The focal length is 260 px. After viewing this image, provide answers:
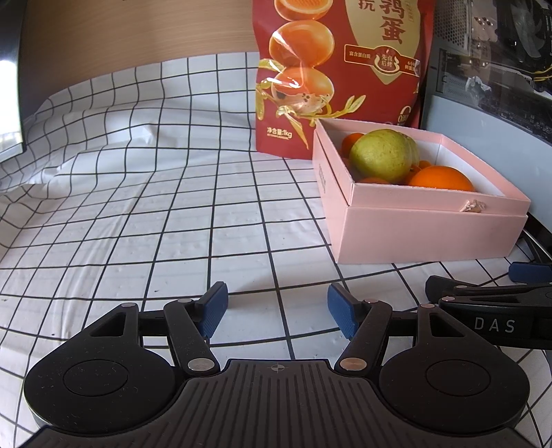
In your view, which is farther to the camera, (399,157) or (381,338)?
(399,157)

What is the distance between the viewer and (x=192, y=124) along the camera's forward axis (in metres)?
0.35

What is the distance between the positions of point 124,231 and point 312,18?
33.6 cm

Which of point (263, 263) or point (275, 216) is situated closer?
point (263, 263)

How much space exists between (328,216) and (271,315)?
0.11 m

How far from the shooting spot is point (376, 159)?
0.21 m

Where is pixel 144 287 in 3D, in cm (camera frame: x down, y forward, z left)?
(4.5, 17.0, 9.7)

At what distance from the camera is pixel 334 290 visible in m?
0.13

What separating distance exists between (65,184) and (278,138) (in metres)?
0.34

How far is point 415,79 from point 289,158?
0.22 metres

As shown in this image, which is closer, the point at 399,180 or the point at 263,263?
the point at 263,263

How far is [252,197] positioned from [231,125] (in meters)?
0.16

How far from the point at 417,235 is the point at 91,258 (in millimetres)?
274

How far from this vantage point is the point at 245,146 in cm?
38.5

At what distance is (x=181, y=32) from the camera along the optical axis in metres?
0.31

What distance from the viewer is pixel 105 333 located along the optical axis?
7.0 centimetres

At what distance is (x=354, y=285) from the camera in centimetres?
17.5

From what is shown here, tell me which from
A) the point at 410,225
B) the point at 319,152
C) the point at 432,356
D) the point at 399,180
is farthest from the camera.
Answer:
the point at 319,152

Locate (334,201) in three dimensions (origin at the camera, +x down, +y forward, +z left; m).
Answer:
(-0.021, 0.201, -0.046)

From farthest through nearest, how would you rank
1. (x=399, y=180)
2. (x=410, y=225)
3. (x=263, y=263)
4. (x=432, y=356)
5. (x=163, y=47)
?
(x=163, y=47) → (x=399, y=180) → (x=263, y=263) → (x=410, y=225) → (x=432, y=356)

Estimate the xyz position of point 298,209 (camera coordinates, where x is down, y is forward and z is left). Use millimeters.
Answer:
(-18, 255, -21)

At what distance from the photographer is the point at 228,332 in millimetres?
145

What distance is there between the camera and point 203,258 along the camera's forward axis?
0.645ft
